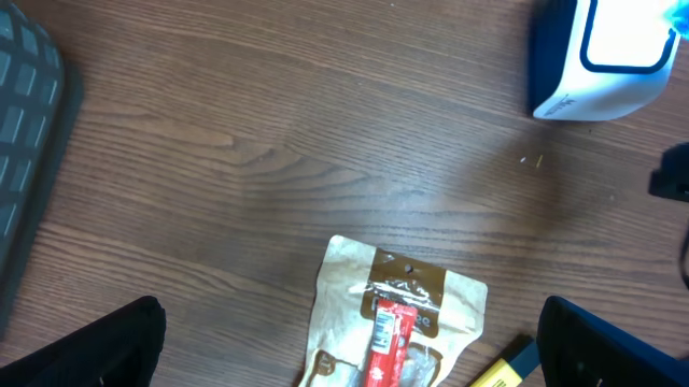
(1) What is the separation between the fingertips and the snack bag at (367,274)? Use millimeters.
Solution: about 227 mm
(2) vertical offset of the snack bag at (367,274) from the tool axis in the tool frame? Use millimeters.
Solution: down: 133 mm
